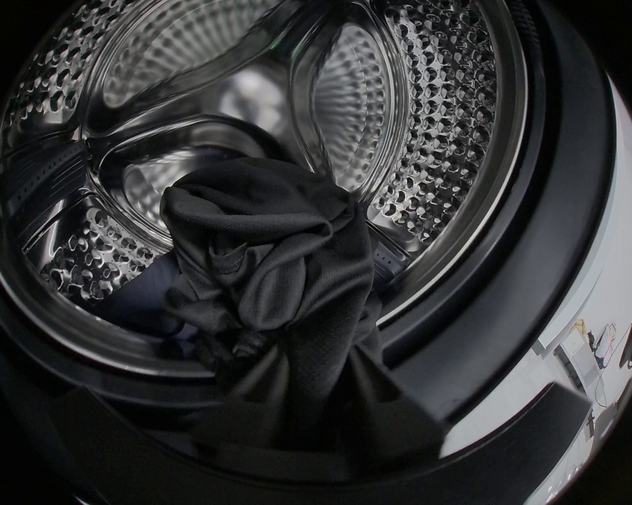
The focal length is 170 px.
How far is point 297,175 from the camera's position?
94mm

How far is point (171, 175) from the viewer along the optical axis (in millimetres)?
170

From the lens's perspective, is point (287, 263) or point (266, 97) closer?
point (287, 263)

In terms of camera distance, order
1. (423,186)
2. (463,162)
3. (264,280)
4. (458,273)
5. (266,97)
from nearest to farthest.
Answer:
1. (264,280)
2. (458,273)
3. (266,97)
4. (463,162)
5. (423,186)

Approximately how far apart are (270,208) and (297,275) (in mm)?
34

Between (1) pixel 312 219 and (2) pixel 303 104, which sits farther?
(2) pixel 303 104

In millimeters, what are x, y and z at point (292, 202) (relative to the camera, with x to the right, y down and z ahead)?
(-11, -25, 82)

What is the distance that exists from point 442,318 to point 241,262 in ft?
0.41

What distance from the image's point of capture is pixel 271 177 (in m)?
0.08

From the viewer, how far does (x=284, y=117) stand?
178mm

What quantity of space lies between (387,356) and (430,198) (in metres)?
0.29

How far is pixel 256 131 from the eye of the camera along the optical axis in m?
0.18

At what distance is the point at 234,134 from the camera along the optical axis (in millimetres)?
172

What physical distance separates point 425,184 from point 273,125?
0.910ft

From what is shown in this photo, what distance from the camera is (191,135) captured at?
15.4 centimetres

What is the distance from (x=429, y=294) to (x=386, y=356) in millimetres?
53

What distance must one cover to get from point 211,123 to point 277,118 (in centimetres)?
8.2

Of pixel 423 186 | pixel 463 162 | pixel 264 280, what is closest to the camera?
pixel 264 280

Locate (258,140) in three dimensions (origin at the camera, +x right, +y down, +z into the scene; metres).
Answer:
(-0.072, -0.141, 0.186)

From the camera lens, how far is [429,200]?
0.27 metres

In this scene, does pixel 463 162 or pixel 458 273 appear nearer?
pixel 458 273

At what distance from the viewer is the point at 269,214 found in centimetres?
7.6

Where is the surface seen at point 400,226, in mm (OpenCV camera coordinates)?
(170, -51, 319)
